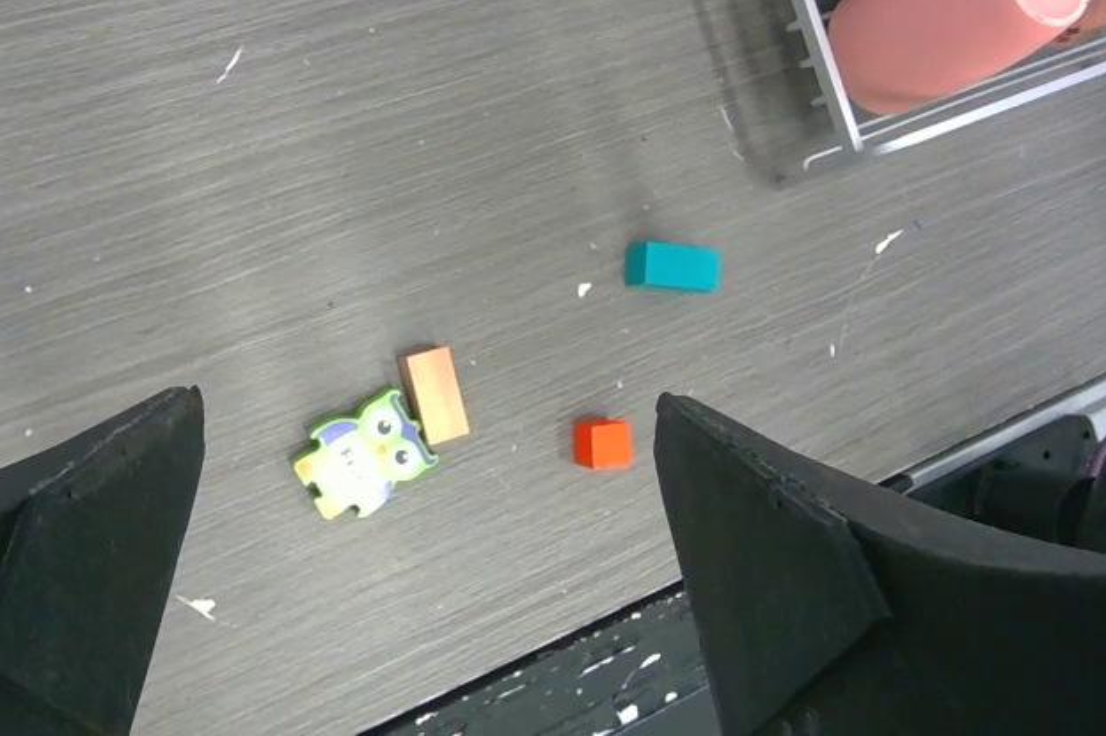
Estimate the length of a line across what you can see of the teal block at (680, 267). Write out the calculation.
Physical span ≈ 5.6 cm
Opposite edges: (625, 263), (719, 271)
Span in pixels = √((719 − 625)² + (271 − 263)²) = 94 px
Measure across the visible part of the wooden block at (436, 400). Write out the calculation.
Physical span ≈ 5.0 cm
Opposite edges: (424, 351), (446, 440)
Span in pixels = √((446 − 424)² + (440 − 351)²) = 92 px
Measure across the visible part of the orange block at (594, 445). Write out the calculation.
Physical span ≈ 3.2 cm
Opposite edges: (574, 445), (631, 445)
Span in pixels = 631 − 574 = 57 px
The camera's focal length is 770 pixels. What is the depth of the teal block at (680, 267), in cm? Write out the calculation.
Distance = focal length × physical span ÷ span in pixels = 770 × 5.6 ÷ 94 = 45.9 cm
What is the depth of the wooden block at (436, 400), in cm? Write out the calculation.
Distance = focal length × physical span ÷ span in pixels = 770 × 5.0 ÷ 92 = 41.8 cm
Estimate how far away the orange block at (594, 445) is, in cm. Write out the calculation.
Distance = focal length × physical span ÷ span in pixels = 770 × 3.2 ÷ 57 = 43.2 cm
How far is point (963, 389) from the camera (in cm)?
53.7
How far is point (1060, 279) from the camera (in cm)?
56.5
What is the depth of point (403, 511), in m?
0.434
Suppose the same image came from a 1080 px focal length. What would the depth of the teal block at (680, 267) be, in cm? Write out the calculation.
Distance = focal length × physical span ÷ span in pixels = 1080 × 5.6 ÷ 94 = 64.3 cm
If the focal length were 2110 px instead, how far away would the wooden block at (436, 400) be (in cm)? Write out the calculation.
Distance = focal length × physical span ÷ span in pixels = 2110 × 5.0 ÷ 92 = 114.7 cm
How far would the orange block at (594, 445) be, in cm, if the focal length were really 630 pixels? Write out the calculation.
Distance = focal length × physical span ÷ span in pixels = 630 × 3.2 ÷ 57 = 35.4 cm
